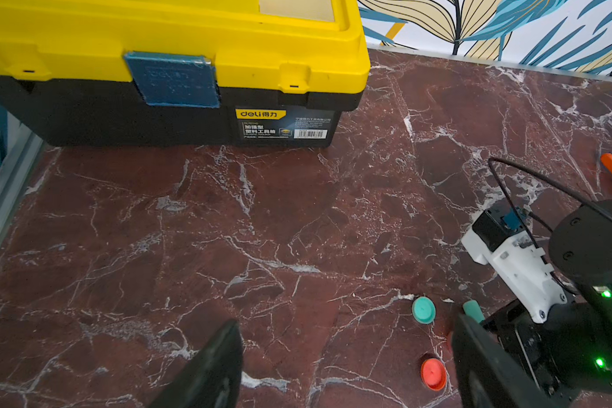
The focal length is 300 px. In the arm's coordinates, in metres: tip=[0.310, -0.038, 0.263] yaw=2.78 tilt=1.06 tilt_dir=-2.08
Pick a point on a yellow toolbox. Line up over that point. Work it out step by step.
Yellow toolbox: at (138, 28)
Spot straight below the gripper: (284, 353)
Error right in the picture ≈ -0.150 m
Error up in the picture ≈ 0.200 m
Picture right, in the arm's axes = (cos(yaw), sin(yaw)) = (cos(2.78), sin(2.78)) = (-0.935, 0.354)
Picture up, in the arm's axes = (-sin(yaw), cos(yaw)) = (-0.354, -0.935)
Move = error right × picture right + error up × picture up = -0.150 × (-0.935, 0.354) + 0.200 × (-0.354, -0.935) = (0.069, -0.240) m
Target = tip + move = (0.310, -0.038) + (0.069, -0.240) = (0.379, -0.278) m
Length of the move = √(0.069² + (-0.240)²) = 0.250 m
Lined up already (within 0.02 m)? 0.250 ≥ 0.02, so no
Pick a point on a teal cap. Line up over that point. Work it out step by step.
Teal cap: at (424, 306)
Spot straight below the gripper: (284, 353)
Error right in the picture ≈ 0.156 m
Error up in the picture ≈ 0.044 m
Picture right, in the arm's axes = (cos(yaw), sin(yaw)) = (cos(2.78), sin(2.78)) = (-0.935, 0.354)
Picture up, in the arm's axes = (-sin(yaw), cos(yaw)) = (-0.354, -0.935)
Move = error right × picture right + error up × picture up = 0.156 × (-0.935, 0.354) + 0.044 × (-0.354, -0.935) = (-0.161, 0.014) m
Target = tip + move = (0.310, -0.038) + (-0.161, 0.014) = (0.149, -0.024) m
Length of the move = √((-0.161)² + 0.014²) = 0.162 m
Lined up already (within 0.02 m)? 0.162 ≥ 0.02, so no
